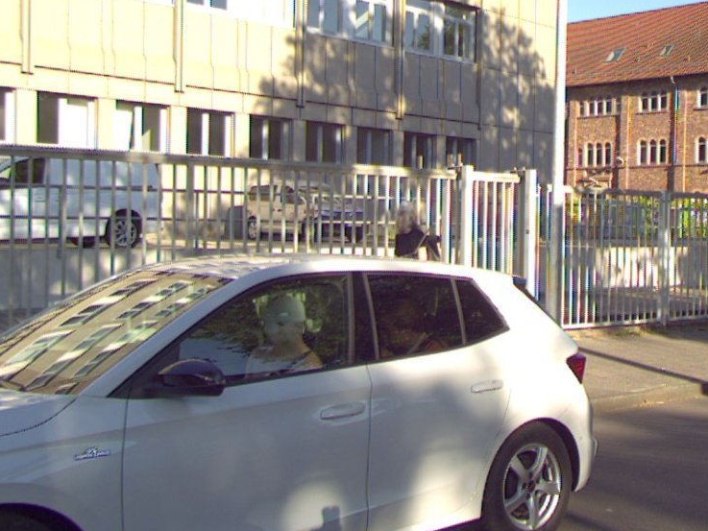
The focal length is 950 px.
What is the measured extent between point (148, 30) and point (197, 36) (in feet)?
5.50

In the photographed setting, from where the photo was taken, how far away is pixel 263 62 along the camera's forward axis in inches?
1262

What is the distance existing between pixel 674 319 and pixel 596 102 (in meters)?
57.6

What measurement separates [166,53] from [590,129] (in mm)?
45105

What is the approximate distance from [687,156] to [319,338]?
206 ft

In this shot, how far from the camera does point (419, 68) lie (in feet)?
121

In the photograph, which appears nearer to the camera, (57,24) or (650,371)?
(650,371)

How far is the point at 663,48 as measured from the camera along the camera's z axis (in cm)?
6490

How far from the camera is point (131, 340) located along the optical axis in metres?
3.90

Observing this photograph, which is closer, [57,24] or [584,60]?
[57,24]

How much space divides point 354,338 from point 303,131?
96.3 ft

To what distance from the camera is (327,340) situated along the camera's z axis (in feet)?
14.6

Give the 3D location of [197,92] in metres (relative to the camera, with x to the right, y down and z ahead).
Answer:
(-4.88, -5.25, 30.36)

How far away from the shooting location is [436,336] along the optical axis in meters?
4.76

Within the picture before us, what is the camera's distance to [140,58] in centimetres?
2900

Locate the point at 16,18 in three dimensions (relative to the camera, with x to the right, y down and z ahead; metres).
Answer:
(-9.15, -6.52, 26.78)

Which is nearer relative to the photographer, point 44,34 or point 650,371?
point 650,371

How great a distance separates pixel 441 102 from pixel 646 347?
27062 mm

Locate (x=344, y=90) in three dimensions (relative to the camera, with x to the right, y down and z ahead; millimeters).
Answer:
(-292, -6046, 34153)

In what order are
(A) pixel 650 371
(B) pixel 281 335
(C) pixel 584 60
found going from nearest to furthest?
1. (B) pixel 281 335
2. (A) pixel 650 371
3. (C) pixel 584 60

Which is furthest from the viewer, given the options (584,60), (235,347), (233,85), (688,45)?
(584,60)

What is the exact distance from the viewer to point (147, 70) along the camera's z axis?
29148 mm

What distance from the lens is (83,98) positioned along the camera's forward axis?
28654 mm
